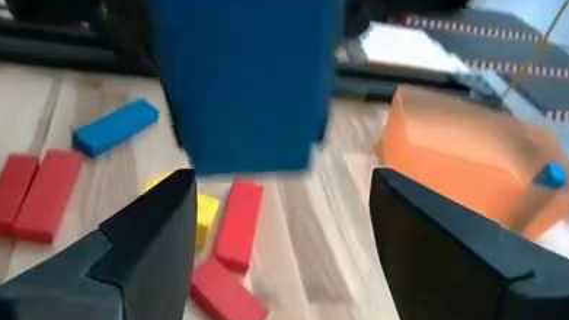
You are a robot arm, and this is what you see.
Would you say the red block located at column 221, row 296 is to the right of my fingertips? Answer in JSON.
Answer:
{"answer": false}
Looking at this shot, is the yellow block located at column 208, row 202 on the left side of the fingertips? Answer in JSON.
Answer:
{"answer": true}
Is the yellow block located at column 208, row 202 down or up from the red block located at column 221, row 296 as it appears in the image? Answer in JSON.
Answer:
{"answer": "up"}
